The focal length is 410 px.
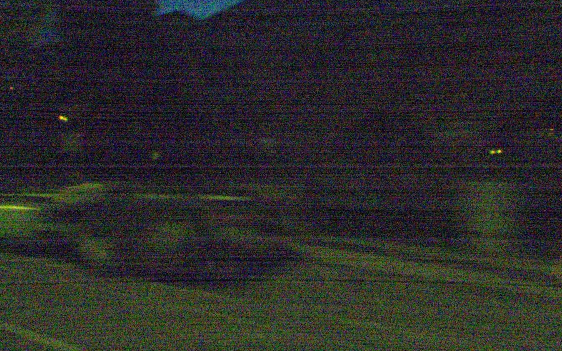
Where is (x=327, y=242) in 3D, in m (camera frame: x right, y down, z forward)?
(1.00, 1.39, 8.95)

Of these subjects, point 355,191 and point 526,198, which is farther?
point 355,191

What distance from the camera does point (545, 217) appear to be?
406 inches

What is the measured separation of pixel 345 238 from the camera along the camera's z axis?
29.9ft

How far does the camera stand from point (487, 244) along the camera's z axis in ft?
23.7

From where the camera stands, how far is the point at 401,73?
13.2m

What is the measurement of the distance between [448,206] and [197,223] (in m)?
9.42

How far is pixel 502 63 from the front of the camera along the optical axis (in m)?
11.9

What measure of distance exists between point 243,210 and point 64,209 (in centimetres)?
402

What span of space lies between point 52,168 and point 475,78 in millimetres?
11712

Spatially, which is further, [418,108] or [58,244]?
[418,108]

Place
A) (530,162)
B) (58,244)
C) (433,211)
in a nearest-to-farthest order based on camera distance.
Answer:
1. (58,244)
2. (530,162)
3. (433,211)

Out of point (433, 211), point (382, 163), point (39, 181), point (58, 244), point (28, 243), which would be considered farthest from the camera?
point (382, 163)

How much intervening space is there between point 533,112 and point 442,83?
2.53 m

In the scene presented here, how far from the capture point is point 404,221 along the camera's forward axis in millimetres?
11029

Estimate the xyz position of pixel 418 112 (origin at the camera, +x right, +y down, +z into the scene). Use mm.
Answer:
(4305, -1914, 13027)

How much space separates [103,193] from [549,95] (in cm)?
1151

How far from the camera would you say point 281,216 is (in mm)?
6046

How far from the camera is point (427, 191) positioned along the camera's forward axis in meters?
13.0

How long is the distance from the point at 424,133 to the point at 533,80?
10.2 ft

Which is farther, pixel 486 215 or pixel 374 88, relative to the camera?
pixel 374 88

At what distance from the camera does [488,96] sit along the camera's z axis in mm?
12098

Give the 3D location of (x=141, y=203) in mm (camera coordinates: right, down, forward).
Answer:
(-2174, 419, 6248)
